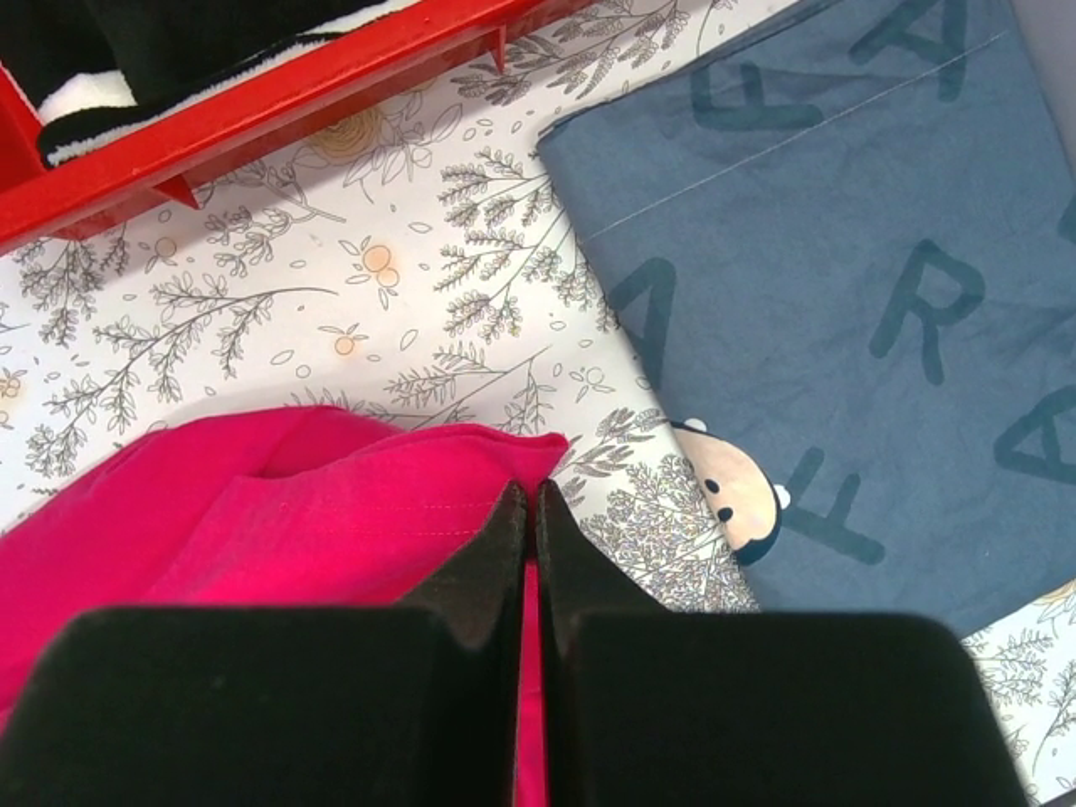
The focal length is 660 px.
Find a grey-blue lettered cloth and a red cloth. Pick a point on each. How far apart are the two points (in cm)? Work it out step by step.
Grey-blue lettered cloth: pixel (824, 219), depth ≈ 28.0 cm
Red cloth: pixel (320, 505), depth ≈ 19.2 cm
Difference in the image plane ≈ 21.5 cm
Depth difference = 28.0 − 19.2 = 8.8 cm
Straight-line distance = √(difference in the image plane² + depth difference²) = √(21.5² + 8.8²) = 23.2 cm
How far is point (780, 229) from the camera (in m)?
0.279
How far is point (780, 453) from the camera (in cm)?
29.0
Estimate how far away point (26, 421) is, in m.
0.297
